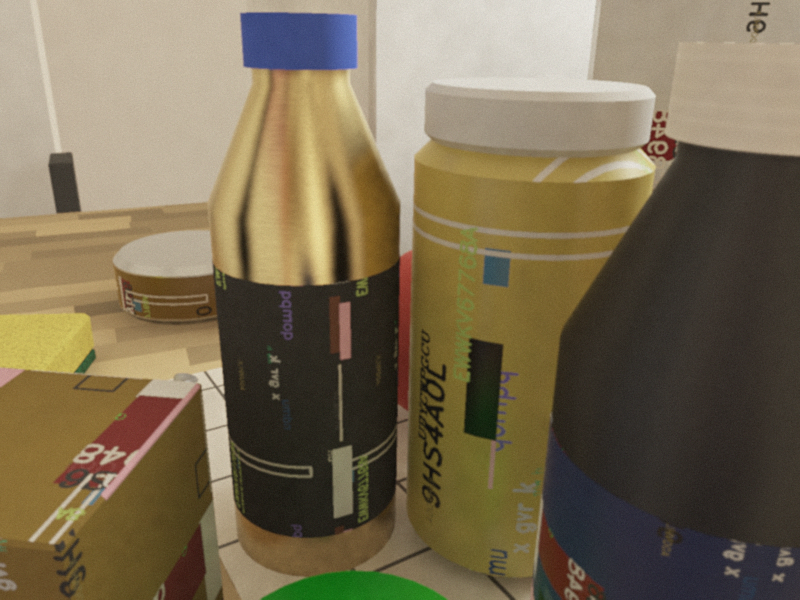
[INFO] the jar at pixel (506, 291) vs the can at pixel (167, 278) closest: the jar
[INFO] viewer distance to the bottle at pixel (307, 303): 175 millimetres
[INFO] the spot at pixel (661, 561) z distance from camera: 98 millimetres
[INFO] nearer of the spot at pixel (279, 357) and the spot at pixel (682, 281): the spot at pixel (682, 281)
[INFO] the spot at pixel (69, 489) depth value: 127 millimetres
[INFO] viewer distance to the spot at pixel (239, 123): 177 millimetres
[INFO] the spot at pixel (601, 183) depth from viewpoint: 160 millimetres
